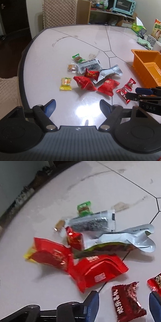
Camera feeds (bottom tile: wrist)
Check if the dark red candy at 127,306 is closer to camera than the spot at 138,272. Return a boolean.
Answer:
True
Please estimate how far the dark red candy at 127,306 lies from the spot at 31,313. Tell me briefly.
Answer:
Straight line: 125 millimetres.
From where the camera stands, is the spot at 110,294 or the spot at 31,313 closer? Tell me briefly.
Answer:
The spot at 31,313 is closer.
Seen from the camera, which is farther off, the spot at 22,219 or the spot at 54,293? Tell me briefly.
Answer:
The spot at 22,219 lies farther out.
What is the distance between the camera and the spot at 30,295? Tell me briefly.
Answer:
I'd estimate 257 millimetres.
